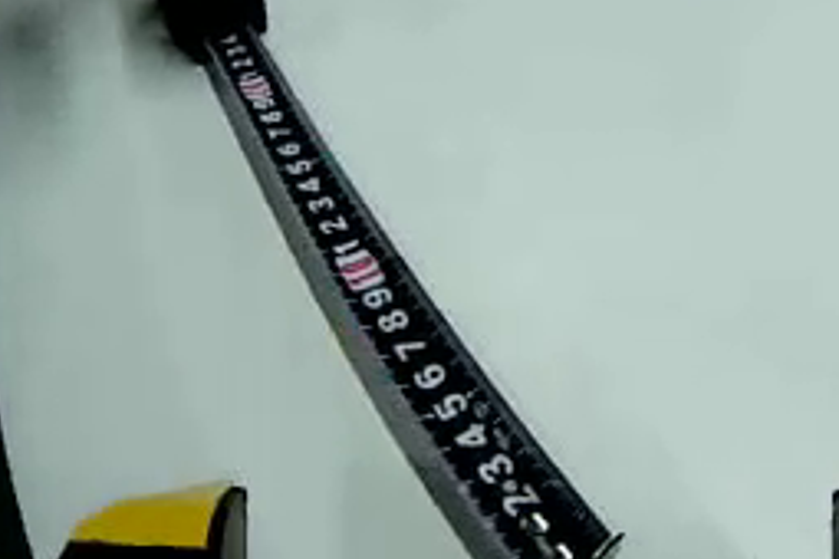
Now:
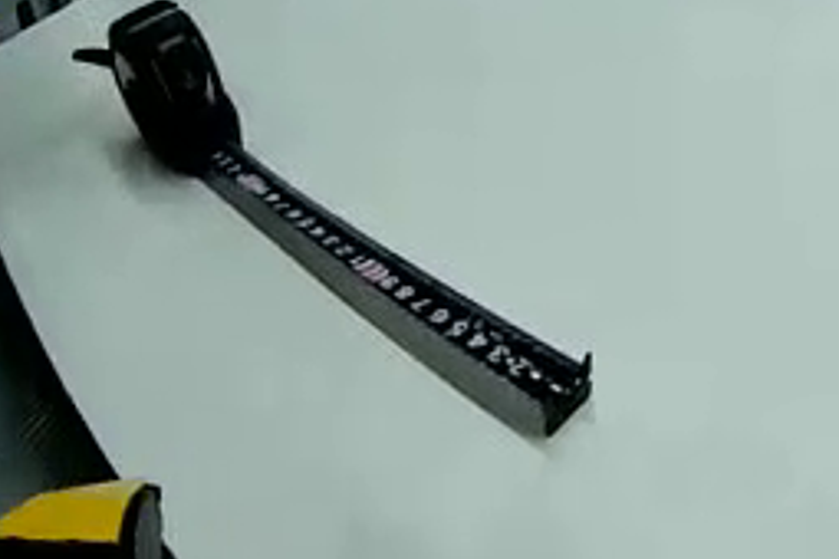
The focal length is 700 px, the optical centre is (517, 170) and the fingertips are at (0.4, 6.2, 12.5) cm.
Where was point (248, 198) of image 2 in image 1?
[236, 99]
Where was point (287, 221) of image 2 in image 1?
[261, 135]
